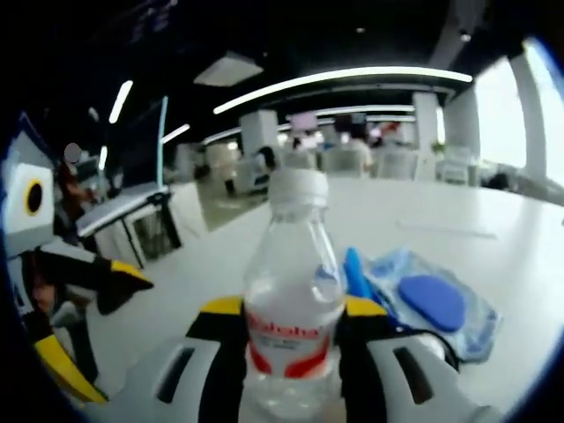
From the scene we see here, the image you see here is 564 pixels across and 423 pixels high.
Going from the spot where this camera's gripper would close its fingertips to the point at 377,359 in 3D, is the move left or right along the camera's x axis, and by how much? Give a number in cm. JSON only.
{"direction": "right", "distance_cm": 1.9}

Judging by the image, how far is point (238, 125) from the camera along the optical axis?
5239 millimetres

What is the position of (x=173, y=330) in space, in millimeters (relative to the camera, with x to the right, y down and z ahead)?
(-154, 153, 175)

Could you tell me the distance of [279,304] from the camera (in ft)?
0.240

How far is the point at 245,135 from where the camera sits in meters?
5.283

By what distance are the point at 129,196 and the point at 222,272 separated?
34.1cm

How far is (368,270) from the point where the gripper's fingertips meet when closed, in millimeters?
151

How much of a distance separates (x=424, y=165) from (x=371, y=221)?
275.6cm

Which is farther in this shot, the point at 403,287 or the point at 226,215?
the point at 226,215

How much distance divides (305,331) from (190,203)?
1.903m

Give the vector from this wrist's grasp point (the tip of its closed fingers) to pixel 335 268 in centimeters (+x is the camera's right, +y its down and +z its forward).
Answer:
(1.0, -3.0, -4.3)

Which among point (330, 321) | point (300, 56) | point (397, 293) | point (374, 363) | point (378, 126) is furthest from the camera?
point (378, 126)

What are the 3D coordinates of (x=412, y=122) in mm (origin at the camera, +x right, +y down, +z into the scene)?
(3545, -2688, 4079)

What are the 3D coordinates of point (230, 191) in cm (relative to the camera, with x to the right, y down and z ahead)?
(-154.9, -60.3, 467.2)

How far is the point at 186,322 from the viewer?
19.3 cm

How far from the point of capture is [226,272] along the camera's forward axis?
0.993 feet

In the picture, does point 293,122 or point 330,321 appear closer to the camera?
point 330,321

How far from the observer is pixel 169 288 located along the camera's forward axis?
25.9 centimetres

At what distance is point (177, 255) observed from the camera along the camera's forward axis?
1.225 feet

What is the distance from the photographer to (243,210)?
3379 millimetres

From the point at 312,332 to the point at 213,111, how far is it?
580.8cm

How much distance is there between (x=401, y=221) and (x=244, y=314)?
0.446 metres

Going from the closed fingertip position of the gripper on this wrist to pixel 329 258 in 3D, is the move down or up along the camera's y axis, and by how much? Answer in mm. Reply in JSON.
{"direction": "up", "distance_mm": 35}

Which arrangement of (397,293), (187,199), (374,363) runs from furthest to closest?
(187,199) → (397,293) → (374,363)

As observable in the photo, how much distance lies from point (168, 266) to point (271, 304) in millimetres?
363

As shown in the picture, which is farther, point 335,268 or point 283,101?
point 283,101

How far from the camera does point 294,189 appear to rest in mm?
88
